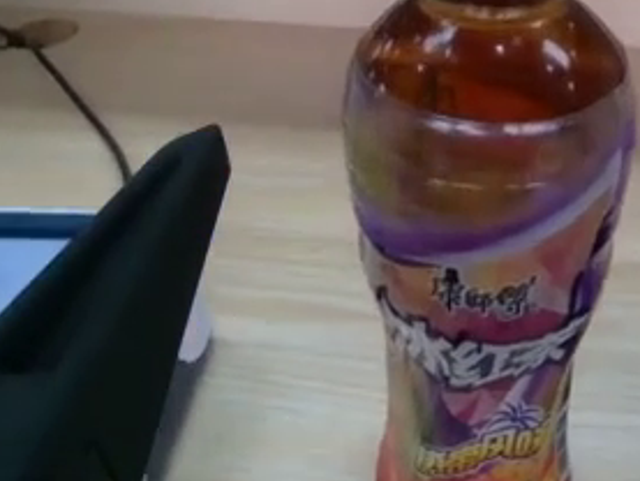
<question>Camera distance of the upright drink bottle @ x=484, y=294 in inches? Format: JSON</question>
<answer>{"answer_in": 6.0}</answer>
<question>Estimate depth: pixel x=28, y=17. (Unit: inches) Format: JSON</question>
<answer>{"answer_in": 24.2}</answer>
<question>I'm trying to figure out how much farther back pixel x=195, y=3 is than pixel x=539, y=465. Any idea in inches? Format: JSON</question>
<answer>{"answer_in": 15.1}</answer>
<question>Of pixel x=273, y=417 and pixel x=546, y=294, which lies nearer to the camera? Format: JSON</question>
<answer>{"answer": "pixel x=546, y=294"}</answer>
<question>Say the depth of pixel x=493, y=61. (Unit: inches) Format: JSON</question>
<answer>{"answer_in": 4.9}</answer>
